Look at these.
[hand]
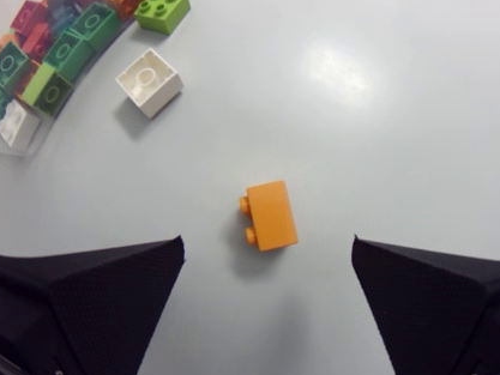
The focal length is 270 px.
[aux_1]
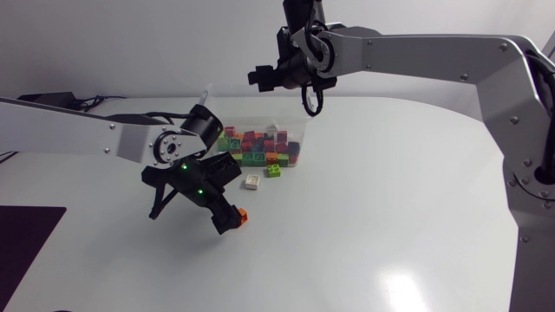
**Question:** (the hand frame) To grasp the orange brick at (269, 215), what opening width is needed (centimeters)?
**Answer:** 2.0 centimeters wide.

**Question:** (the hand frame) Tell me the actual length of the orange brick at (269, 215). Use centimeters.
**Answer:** Maybe 3.2 centimeters.

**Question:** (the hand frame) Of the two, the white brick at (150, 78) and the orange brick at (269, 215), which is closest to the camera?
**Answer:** It looks like the orange brick is nearer.

